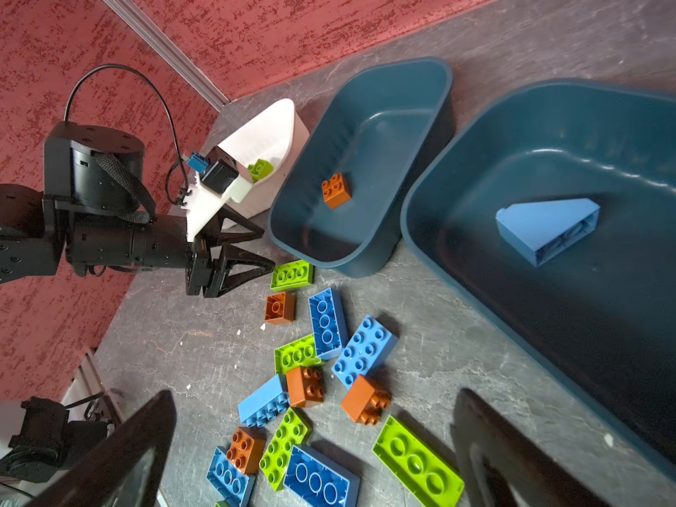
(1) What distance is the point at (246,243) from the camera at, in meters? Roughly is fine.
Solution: 0.47 meters.
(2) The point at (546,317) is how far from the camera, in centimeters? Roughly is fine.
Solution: 23 centimeters.
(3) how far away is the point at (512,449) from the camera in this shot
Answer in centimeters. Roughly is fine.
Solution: 7 centimeters.
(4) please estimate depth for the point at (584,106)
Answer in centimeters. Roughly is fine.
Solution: 22 centimeters.
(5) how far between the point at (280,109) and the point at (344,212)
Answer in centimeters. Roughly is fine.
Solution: 23 centimeters.
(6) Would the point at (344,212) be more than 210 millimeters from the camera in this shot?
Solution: Yes.
